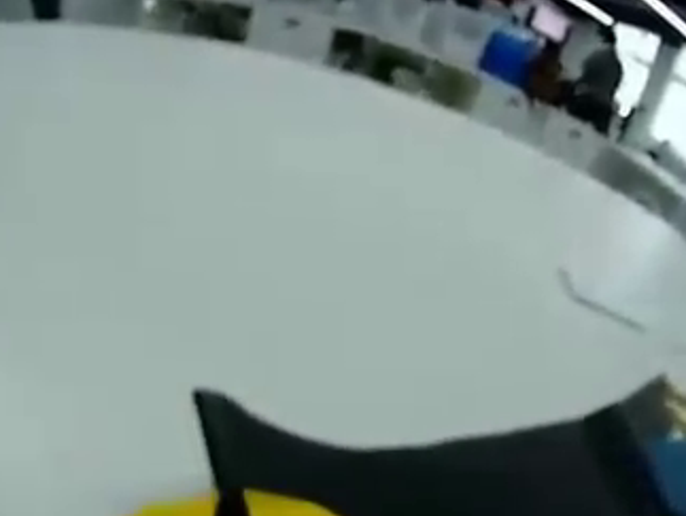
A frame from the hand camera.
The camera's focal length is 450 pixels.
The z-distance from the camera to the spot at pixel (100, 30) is 79cm.
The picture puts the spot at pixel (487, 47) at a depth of 219cm.
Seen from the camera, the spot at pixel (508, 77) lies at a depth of 220cm.
